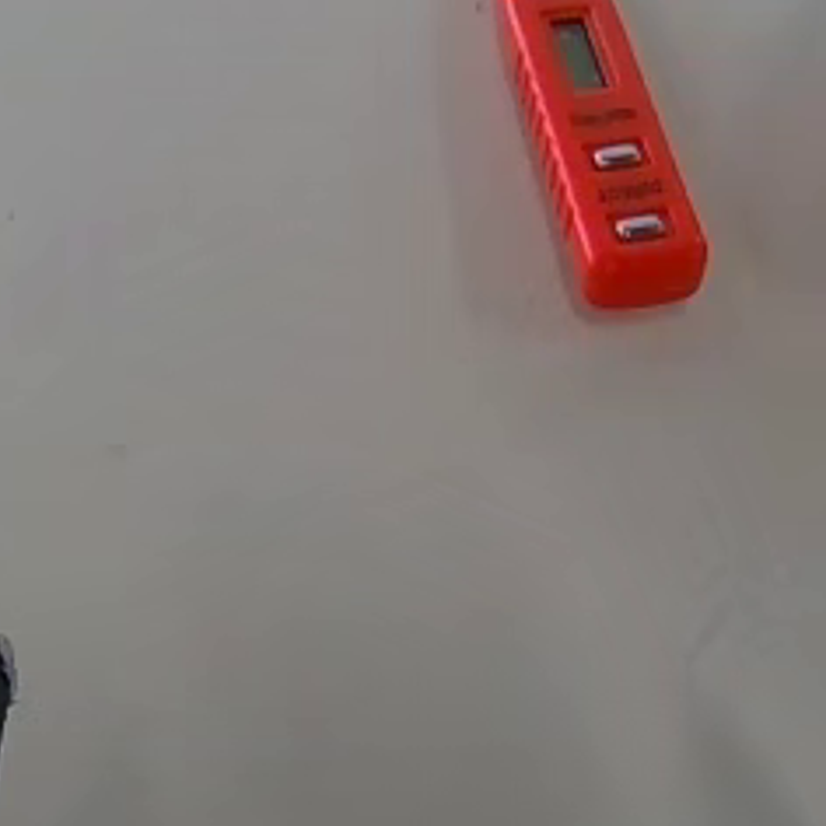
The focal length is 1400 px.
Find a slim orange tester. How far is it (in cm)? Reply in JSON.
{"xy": [635, 243], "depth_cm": 18.4}
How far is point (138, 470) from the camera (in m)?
0.180
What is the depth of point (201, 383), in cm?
18.6
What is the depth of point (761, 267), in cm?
19.0
